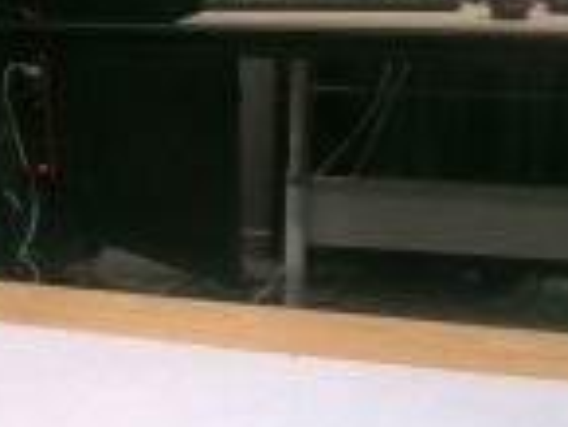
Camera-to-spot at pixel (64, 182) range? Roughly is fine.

2.0 metres

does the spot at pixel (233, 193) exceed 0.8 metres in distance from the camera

yes

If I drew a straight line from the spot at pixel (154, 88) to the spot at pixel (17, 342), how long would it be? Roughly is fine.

1.5 metres

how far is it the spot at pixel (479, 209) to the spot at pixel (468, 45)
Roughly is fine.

0.6 metres

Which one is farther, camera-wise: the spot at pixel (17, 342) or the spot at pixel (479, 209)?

the spot at pixel (479, 209)

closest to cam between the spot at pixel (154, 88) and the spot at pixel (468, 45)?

the spot at pixel (468, 45)

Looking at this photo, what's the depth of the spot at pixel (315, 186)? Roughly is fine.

1.7 metres

